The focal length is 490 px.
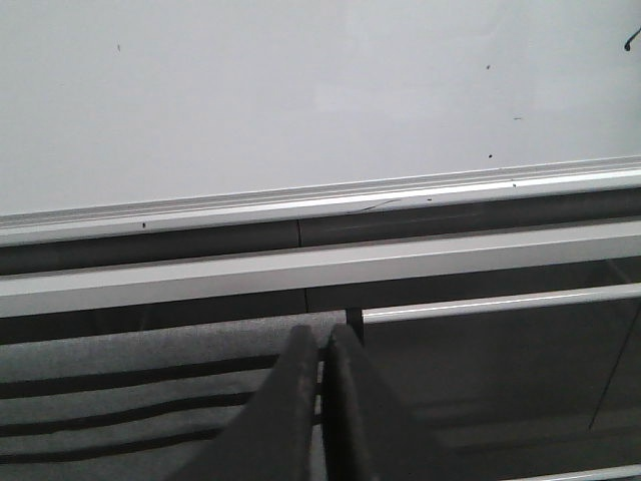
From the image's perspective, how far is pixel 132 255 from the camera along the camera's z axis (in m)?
0.310

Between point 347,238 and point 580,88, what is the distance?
0.502 ft

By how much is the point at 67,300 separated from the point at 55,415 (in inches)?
4.78

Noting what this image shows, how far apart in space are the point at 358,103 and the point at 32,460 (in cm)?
38.6

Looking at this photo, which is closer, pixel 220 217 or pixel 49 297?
pixel 220 217

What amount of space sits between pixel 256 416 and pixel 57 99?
0.226 m

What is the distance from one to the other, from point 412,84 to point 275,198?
98 millimetres

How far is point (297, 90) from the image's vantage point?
0.250 metres

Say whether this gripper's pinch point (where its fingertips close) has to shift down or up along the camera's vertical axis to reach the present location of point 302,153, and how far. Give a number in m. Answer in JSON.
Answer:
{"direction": "up", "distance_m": 0.070}

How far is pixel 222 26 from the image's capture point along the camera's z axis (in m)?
0.230

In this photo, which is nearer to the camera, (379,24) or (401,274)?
(379,24)

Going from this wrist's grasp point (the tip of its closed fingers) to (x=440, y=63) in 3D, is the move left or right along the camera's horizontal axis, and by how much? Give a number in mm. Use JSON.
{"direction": "right", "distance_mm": 60}

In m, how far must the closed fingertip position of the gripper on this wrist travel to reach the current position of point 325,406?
0.016

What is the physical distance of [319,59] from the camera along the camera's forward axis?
24.2cm

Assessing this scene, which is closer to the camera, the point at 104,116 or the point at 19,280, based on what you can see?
the point at 104,116

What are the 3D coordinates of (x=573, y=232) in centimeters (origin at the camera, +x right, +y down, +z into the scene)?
(16.0, 0.8, 31.5)

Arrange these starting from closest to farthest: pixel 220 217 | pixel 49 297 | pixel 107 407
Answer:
pixel 220 217, pixel 49 297, pixel 107 407

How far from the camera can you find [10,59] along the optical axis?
0.763ft

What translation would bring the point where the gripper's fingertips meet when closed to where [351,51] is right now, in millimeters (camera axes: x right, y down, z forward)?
(15, -115, 124)

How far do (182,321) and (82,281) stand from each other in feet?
0.226

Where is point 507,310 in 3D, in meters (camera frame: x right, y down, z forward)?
(0.134, 0.064, 0.358)

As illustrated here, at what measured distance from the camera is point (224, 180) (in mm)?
276

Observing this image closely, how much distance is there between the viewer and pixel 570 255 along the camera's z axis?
0.321 m

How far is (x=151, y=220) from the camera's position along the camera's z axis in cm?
28.1

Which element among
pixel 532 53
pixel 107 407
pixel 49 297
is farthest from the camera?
pixel 107 407

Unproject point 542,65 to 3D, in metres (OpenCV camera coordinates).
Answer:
(0.112, -0.078, 0.251)

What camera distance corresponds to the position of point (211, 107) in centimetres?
25.2
